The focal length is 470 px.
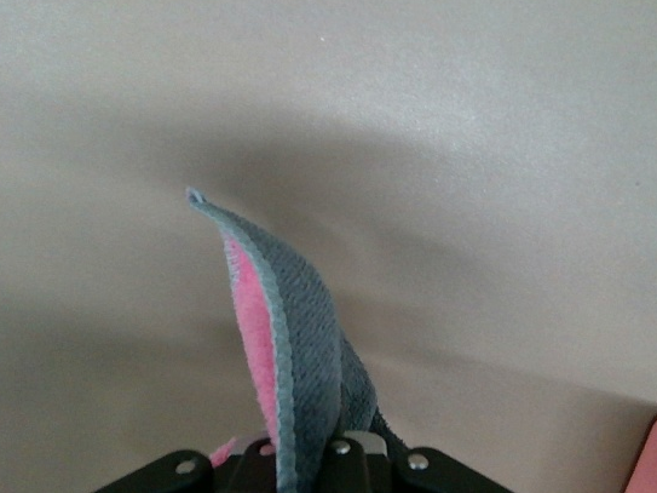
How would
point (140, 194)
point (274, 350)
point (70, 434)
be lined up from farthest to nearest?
1. point (70, 434)
2. point (140, 194)
3. point (274, 350)

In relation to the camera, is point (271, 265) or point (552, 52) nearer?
point (271, 265)

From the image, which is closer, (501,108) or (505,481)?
(501,108)

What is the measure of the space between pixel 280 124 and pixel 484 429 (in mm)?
184

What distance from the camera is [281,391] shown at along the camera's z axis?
0.112m

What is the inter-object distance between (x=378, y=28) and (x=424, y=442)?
8.05 inches

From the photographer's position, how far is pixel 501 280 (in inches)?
8.75

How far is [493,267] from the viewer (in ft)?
0.725

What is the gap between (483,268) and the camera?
0.727ft

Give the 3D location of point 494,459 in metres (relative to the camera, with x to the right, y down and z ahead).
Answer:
(0.087, 0.112, 0.242)

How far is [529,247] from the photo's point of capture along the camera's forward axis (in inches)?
8.57

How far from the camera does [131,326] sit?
0.794ft

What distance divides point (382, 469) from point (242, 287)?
0.063m

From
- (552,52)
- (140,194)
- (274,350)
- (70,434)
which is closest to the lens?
(274,350)

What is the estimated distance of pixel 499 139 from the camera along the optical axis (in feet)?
0.684

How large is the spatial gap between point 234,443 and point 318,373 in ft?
0.113

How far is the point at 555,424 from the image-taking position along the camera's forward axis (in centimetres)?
23.5

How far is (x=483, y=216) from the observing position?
0.710 feet

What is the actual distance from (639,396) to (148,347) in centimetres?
25.1

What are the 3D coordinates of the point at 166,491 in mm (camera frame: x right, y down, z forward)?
(-35, 53, 103)

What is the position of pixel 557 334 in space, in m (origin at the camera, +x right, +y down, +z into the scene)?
(0.113, 0.043, 0.226)

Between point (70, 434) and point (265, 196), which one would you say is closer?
point (265, 196)

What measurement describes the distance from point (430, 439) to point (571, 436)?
7.3 centimetres
